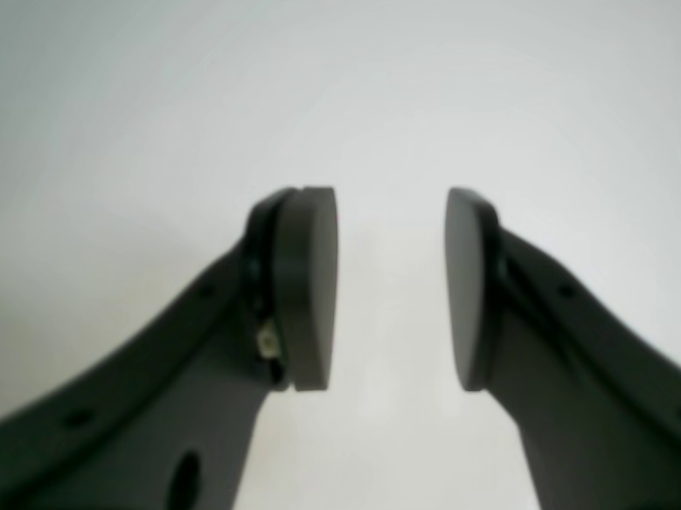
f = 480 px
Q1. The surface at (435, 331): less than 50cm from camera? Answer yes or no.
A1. yes

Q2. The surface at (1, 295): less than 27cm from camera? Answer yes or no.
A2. yes

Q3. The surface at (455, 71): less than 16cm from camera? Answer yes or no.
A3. no

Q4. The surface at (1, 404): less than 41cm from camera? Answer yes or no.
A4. yes

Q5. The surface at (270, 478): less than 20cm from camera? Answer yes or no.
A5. yes

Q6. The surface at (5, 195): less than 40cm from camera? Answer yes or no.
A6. yes

